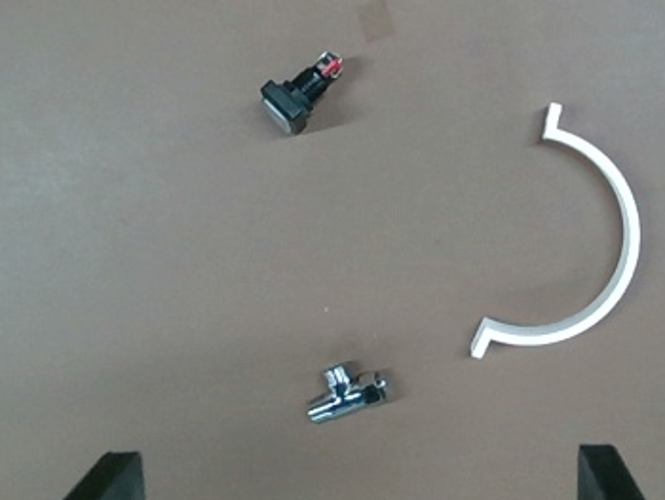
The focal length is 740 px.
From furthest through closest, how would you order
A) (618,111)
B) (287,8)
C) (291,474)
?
(291,474), (287,8), (618,111)

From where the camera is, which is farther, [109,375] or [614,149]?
[109,375]

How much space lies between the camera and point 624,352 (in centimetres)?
53.6

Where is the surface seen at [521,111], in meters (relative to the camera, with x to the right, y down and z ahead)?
(0.141, -0.103, 0.531)

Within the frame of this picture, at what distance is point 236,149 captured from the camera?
1.880 feet

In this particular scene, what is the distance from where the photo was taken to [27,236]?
611 mm

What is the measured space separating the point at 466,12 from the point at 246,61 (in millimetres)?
172

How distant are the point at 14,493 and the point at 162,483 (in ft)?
0.405

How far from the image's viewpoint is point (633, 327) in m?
0.532

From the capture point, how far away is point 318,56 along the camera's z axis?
0.554m

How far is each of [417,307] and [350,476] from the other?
141 millimetres

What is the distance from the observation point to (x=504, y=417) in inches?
21.93

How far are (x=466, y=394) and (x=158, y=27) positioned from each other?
368mm

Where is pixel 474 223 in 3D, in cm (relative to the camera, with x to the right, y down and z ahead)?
(10.6, -2.0, 54.6)

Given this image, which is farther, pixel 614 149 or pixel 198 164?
pixel 198 164

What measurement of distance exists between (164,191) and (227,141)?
0.063 metres

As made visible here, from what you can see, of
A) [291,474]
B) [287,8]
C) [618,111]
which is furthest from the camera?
[291,474]

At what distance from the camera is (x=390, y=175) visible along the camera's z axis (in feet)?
1.816

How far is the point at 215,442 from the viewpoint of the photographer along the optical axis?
60.0 centimetres

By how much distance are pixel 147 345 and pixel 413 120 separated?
10.70 inches

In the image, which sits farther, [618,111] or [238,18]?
[238,18]

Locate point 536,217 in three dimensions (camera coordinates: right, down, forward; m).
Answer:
(0.152, -0.024, 0.537)

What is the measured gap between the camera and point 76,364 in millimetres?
614
